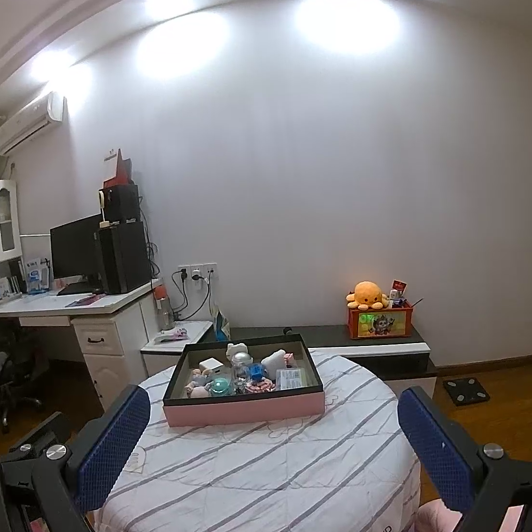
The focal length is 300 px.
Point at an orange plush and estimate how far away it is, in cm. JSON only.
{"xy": [367, 295], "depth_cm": 139.9}
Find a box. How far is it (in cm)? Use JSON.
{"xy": [364, 323], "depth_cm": 143.1}
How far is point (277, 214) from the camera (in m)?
1.541
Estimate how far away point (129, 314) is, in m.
1.382
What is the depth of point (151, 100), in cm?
141.3
